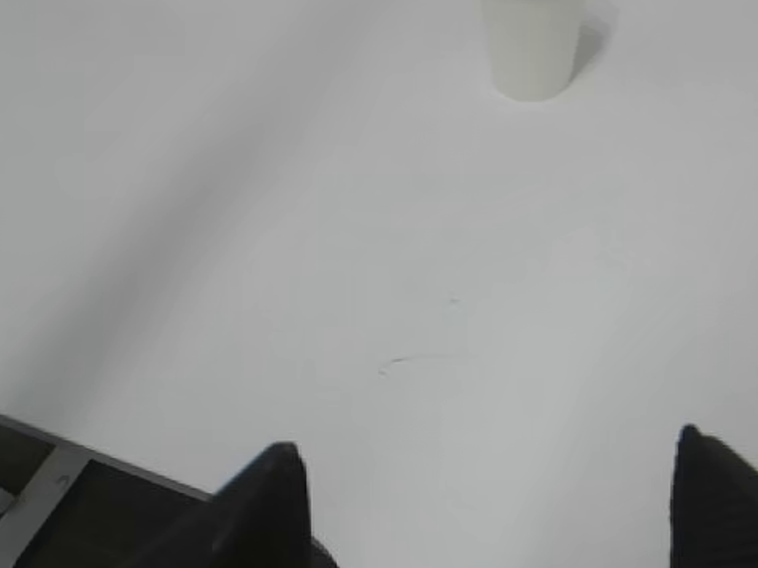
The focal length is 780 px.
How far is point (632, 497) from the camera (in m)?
0.357
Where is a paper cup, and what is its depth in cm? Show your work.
Pixel: (533, 8)
Edges: (487, 35), (578, 35)
Size in the image = 578 - 487 = 91 px
True size ≈ 5.8 cm
Depth = focal length × true size / size in the image = 780 × 5.8 / 91 = 49.7 cm
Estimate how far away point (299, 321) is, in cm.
41.8
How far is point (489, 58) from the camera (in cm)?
53.9
